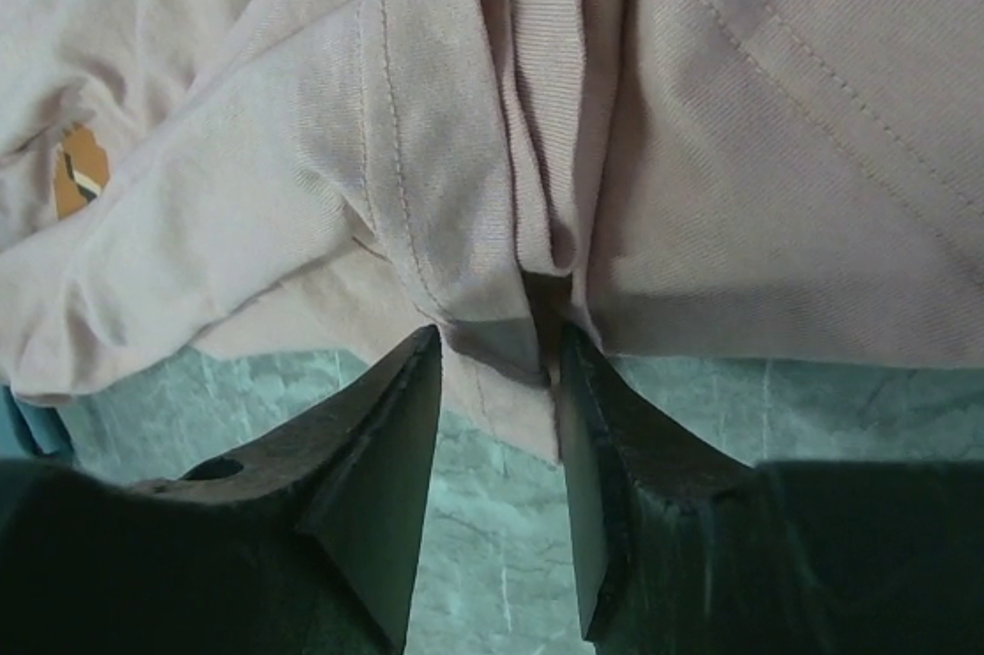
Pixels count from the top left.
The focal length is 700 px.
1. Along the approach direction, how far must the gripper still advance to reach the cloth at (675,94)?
0.9 cm.
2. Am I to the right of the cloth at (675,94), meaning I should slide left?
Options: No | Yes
No
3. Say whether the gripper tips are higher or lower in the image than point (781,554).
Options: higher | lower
higher
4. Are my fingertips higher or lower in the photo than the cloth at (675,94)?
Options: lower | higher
lower
